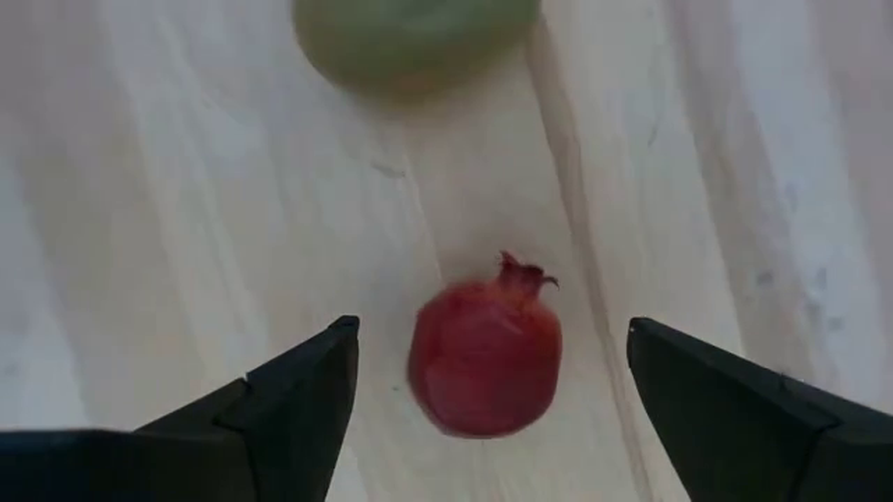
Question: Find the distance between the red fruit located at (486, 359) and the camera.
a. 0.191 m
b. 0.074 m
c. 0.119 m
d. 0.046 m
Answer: c

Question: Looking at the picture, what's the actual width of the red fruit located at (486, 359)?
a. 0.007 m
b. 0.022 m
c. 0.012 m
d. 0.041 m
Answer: d

